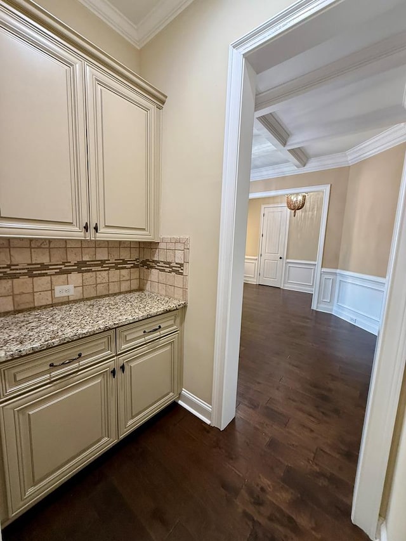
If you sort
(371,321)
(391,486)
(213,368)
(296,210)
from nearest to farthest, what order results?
(391,486) → (213,368) → (371,321) → (296,210)

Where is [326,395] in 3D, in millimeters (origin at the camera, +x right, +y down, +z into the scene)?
(1171, 1186, 2027)

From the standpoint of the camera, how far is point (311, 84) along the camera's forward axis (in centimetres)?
185

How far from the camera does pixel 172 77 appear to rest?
164 centimetres

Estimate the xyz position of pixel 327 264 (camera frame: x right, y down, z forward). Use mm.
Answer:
(2549, -117, 4367)

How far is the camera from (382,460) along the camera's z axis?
977mm

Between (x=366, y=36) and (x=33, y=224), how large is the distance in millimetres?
2487

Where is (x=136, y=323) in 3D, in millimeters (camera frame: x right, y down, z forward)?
(-438, 349, 1398)

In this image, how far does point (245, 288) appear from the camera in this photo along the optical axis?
249 inches

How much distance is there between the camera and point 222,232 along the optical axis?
4.69 feet

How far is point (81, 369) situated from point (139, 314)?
428 mm

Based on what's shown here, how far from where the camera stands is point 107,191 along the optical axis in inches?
57.9

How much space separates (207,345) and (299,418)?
1.00 m

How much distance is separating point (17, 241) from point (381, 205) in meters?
4.60

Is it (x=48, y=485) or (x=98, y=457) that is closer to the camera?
(x=48, y=485)

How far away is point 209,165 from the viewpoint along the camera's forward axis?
148 centimetres

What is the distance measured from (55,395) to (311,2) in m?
2.30

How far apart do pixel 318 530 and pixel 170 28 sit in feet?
10.8

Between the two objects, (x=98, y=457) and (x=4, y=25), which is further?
(x=98, y=457)

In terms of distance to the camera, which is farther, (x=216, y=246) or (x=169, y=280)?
(x=169, y=280)

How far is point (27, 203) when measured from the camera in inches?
46.1

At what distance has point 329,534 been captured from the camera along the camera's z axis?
41.4 inches

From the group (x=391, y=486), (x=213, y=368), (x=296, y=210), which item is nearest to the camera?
(x=391, y=486)
